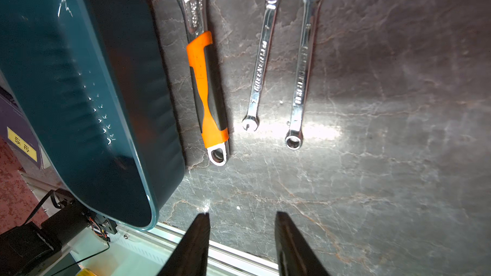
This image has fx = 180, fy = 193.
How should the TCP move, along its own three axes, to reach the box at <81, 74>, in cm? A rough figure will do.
21 cm left, 3 cm up and 17 cm forward.

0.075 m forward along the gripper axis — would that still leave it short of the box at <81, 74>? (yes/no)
Yes.

